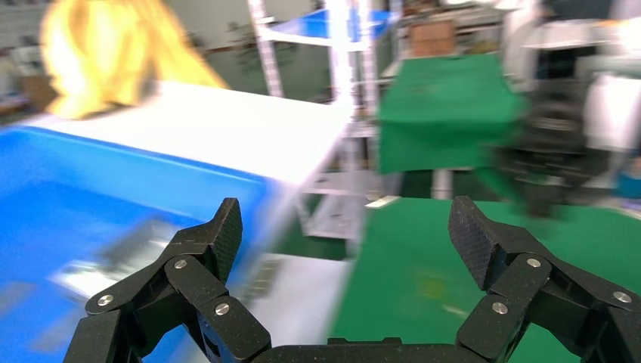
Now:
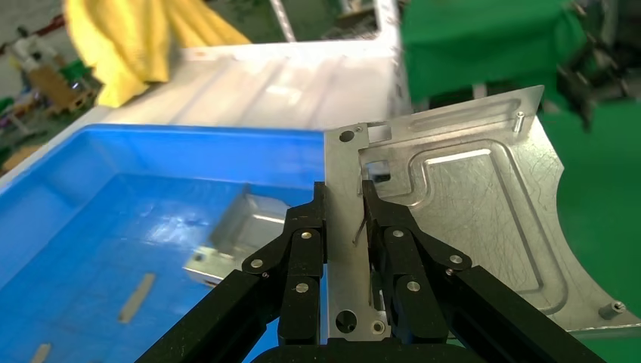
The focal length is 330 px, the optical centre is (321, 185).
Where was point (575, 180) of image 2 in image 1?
hidden
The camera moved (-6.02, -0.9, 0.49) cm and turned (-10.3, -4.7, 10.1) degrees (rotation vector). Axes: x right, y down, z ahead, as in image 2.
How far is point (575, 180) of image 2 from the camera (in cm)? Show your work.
In image 1: hidden, so can't triangulate
Depth by eye ≈ 55.8 cm
